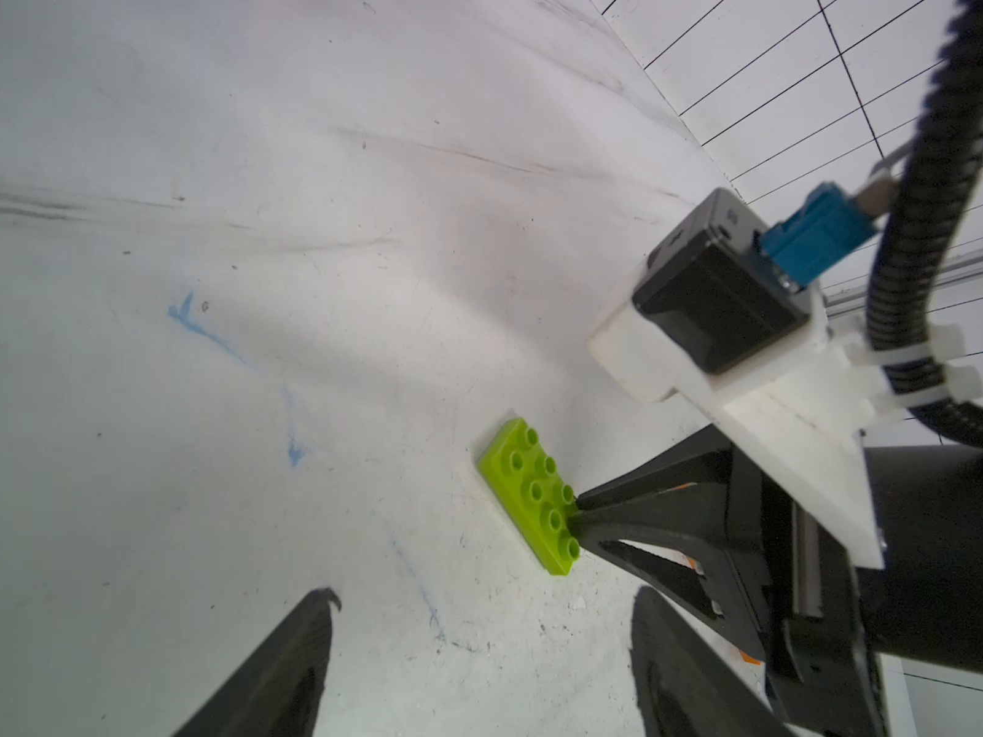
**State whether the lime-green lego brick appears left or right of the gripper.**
The answer is right.

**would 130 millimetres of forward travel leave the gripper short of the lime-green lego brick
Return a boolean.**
false

